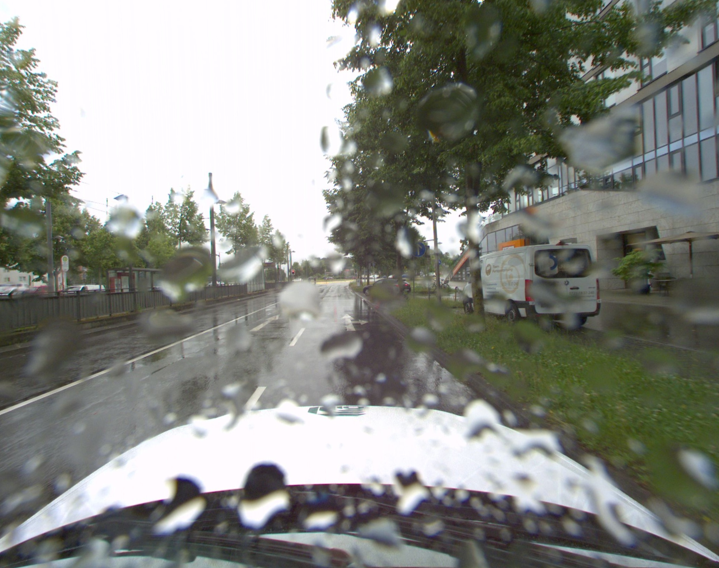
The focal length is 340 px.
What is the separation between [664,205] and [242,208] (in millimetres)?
26537

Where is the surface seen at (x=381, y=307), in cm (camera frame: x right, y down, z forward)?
(94, 111, 1665)

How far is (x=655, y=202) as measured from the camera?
18672 mm

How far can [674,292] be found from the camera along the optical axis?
18.7 meters

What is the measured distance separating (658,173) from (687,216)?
2.99 meters

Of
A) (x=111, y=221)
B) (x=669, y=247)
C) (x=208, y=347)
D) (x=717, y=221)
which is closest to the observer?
(x=717, y=221)

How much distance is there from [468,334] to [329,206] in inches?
507

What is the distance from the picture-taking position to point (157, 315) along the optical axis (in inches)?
547

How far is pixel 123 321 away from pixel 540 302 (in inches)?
528

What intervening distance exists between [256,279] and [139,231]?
3542 centimetres

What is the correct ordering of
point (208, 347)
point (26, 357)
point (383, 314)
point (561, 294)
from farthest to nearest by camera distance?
point (208, 347), point (383, 314), point (561, 294), point (26, 357)

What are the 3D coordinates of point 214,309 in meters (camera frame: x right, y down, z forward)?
(-8.31, 1.44, 18.69)

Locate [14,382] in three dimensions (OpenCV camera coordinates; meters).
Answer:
(-8.25, 2.32, 7.49)

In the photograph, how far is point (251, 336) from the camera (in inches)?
366

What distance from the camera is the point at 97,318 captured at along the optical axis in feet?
34.3

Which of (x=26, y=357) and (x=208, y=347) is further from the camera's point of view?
(x=208, y=347)

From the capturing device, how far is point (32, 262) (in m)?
33.2

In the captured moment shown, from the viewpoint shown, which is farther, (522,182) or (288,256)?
(288,256)

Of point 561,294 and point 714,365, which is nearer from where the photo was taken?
point 714,365

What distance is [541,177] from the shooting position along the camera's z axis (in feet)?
24.3

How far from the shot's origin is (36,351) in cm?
748

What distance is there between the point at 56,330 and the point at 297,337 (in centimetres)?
660

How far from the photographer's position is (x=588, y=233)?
23.4 metres
